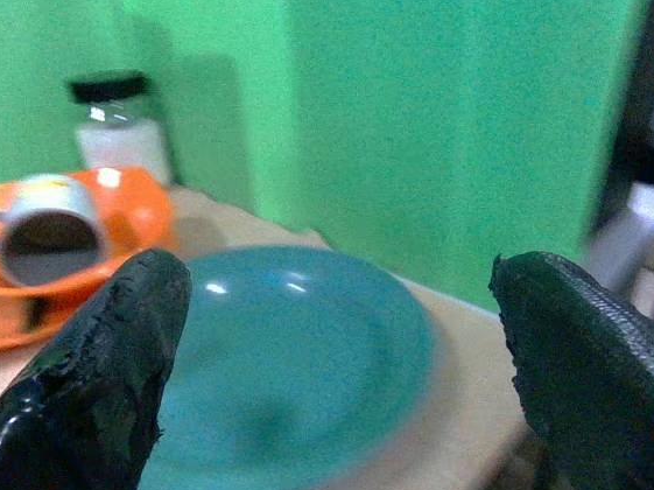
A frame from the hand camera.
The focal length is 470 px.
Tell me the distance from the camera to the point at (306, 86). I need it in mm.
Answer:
roughly 402 mm
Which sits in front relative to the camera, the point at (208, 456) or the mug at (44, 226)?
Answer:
the point at (208, 456)
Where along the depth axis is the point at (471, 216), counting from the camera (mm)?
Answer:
roughly 333 mm
